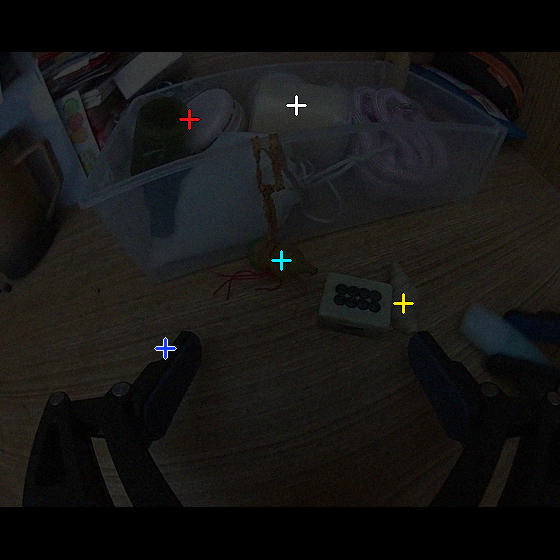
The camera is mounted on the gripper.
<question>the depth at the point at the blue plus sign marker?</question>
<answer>~13.0 cm</answer>
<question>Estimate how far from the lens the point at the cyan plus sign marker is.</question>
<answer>~12.9 cm</answer>
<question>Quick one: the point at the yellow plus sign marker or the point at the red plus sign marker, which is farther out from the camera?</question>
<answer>the point at the red plus sign marker</answer>
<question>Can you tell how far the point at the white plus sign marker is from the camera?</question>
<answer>~14.5 cm</answer>
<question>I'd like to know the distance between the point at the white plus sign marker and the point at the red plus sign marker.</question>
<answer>~7.8 cm</answer>
